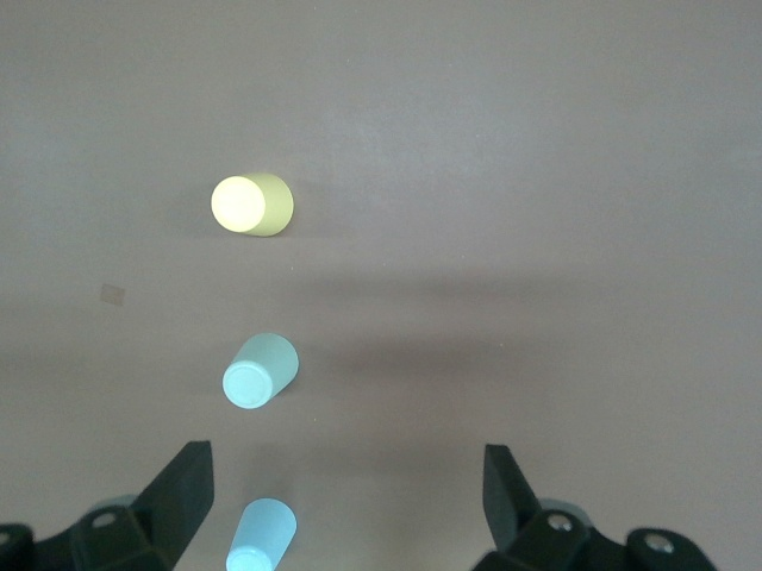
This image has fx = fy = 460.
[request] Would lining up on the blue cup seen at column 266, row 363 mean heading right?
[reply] no
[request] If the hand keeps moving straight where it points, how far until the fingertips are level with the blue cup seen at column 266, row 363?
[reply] Still 33.8 cm.
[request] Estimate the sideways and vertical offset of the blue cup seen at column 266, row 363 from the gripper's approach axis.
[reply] It's 11.5 cm left and 6.3 cm down.
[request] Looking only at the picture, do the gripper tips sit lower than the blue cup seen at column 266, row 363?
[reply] Yes.
